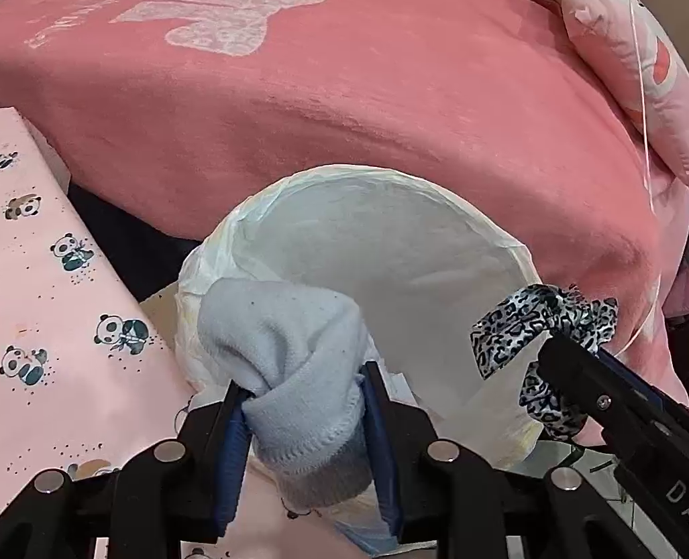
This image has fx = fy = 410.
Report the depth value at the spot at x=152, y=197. 45.1 cm
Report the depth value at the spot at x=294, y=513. 18.3 cm
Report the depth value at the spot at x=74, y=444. 17.6 cm
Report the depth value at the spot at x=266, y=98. 33.6 cm
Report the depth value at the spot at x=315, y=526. 18.2 cm
